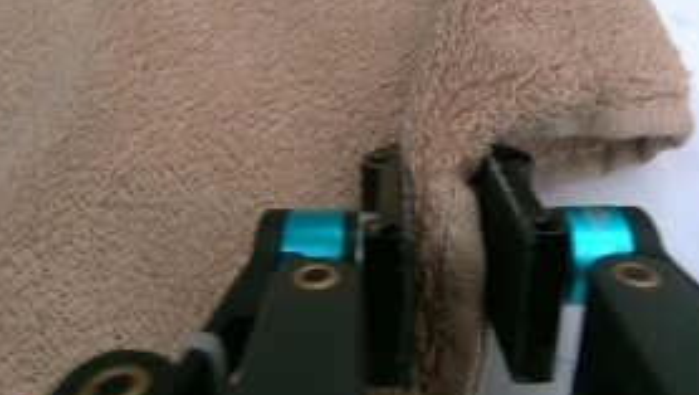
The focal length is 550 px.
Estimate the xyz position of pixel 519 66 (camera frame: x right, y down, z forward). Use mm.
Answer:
(28, -22, 88)

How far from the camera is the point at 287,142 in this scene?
0.108m

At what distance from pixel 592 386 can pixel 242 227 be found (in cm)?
6.3

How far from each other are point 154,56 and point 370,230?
0.248ft

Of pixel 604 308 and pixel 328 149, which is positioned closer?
pixel 604 308

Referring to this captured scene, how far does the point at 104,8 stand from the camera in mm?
138

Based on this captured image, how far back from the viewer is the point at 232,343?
2.80 inches

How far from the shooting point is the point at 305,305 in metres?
0.066

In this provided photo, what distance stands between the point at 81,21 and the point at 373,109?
0.272 feet

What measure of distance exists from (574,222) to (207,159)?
0.225 ft

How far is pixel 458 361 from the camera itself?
0.276 ft

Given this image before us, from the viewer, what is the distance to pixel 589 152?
92 millimetres

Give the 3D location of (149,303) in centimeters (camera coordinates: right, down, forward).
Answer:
(-3.5, 1.8, 9.9)

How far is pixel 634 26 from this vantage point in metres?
0.088

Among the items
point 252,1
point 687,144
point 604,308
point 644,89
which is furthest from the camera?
point 252,1

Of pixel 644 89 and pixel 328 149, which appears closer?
pixel 644 89

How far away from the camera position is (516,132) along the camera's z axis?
88 millimetres

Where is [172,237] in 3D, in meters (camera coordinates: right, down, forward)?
(-0.032, 0.007, 0.102)

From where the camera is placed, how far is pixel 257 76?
11.8 centimetres

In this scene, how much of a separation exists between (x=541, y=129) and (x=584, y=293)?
3.0 centimetres

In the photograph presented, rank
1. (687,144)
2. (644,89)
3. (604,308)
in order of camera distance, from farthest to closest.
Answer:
(687,144) → (644,89) → (604,308)

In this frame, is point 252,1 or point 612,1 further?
point 252,1
